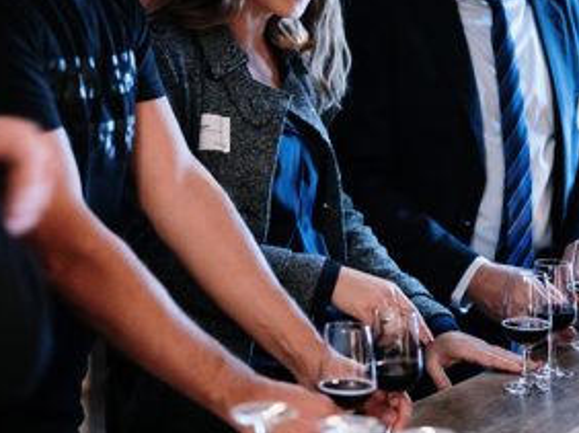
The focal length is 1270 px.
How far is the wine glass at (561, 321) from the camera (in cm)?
214.6
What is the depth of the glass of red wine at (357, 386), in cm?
171.9
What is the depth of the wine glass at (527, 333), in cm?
206.4
